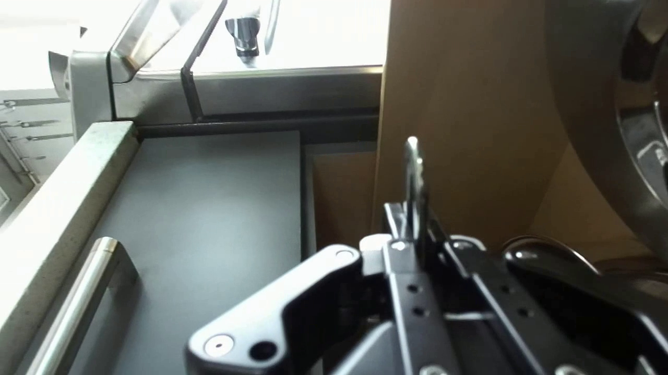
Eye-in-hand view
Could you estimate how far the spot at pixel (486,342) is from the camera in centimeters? 8.7 cm
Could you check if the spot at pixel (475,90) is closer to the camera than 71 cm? yes
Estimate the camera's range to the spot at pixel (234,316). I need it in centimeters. 9.3 cm
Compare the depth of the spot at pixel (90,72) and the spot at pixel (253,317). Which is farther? the spot at pixel (90,72)
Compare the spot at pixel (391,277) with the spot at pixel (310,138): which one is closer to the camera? the spot at pixel (391,277)
